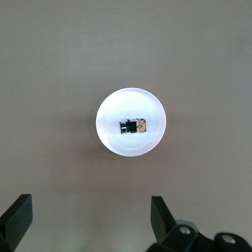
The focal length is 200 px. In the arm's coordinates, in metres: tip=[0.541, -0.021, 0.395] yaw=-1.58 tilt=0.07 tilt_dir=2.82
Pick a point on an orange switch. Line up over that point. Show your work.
Orange switch: at (133, 127)
Going straight down, the gripper lands at: (104, 121)
Gap right in the image: about 0.074 m
Gap up in the image: about -0.010 m
Image right, in the arm's axes = (cos(yaw), sin(yaw)) = (cos(-1.58), sin(-1.58)) = (-0.009, -1.000)
Image up, in the arm's axes = (-sin(yaw), cos(yaw)) = (1.000, -0.009)
Move = gap right * image right + gap up * image up = 0.074 * (-0.009, -1.000) + (-0.010) * (1.000, -0.009) = (-0.011, -0.074) m
New position = tip + move = (0.541, -0.021) + (-0.011, -0.074) = (0.530, -0.095) m
Distance to move = sqrt((-0.011)^2 + (-0.074)^2) = 0.075 m
Lined up to begin with (within 0.02 m)? 0.075 >= 0.02, so no
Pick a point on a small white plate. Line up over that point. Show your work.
Small white plate: at (111, 142)
Going straight down, the gripper lands at: (104, 121)
Gap right in the image: about 0.019 m
Gap up in the image: about -0.057 m
Image right, in the arm's axes = (cos(yaw), sin(yaw)) = (cos(-1.58), sin(-1.58)) = (-0.009, -1.000)
Image up, in the arm's axes = (-sin(yaw), cos(yaw)) = (1.000, -0.009)
Move = gap right * image right + gap up * image up = 0.019 * (-0.009, -1.000) + (-0.057) * (1.000, -0.009) = (-0.057, -0.018) m
New position = tip + move = (0.541, -0.021) + (-0.057, -0.018) = (0.484, -0.039) m
Distance to move = sqrt((-0.057)^2 + (-0.018)^2) = 0.060 m
Lined up to begin with (within 0.02 m)? 0.060 >= 0.02, so no
